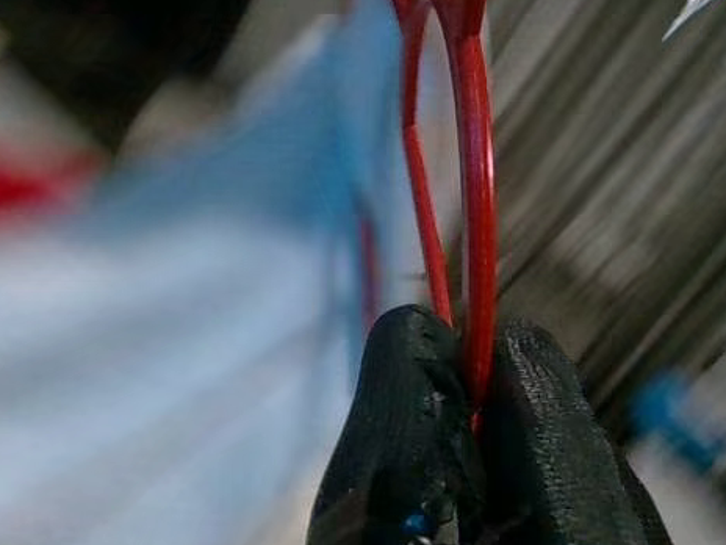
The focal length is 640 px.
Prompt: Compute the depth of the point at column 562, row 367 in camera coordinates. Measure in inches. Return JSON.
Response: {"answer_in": 3.1}

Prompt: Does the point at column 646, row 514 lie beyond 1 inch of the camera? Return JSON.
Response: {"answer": true}

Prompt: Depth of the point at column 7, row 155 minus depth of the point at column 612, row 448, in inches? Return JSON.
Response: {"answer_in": 35.3}

